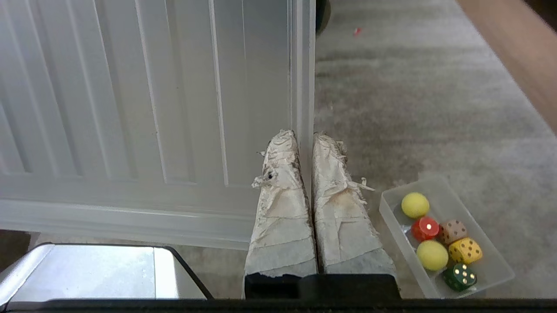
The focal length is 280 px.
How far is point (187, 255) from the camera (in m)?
0.709
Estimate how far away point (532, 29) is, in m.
1.197
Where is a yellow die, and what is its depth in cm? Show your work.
Location: (465, 251)
Endpoints: (451, 257), (478, 245)
Size in pixels = √((478 - 451)² + (257 - 245)²) = 30 px
Real size ≈ 6.7 cm
Depth = focal length · real size / size in pixels = 280 · 6.7 / 30 = 62.5 cm
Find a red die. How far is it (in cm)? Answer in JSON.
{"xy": [424, 229], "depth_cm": 66.6}
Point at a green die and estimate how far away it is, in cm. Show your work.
Location: (459, 277)
Endpoints: (446, 284), (472, 271)
Size in pixels = √((472 - 446)² + (284 - 271)²) = 29 px
Real size ≈ 6.1 cm
Depth = focal length · real size / size in pixels = 280 · 6.1 / 29 = 58.9 cm
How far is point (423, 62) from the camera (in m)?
1.093
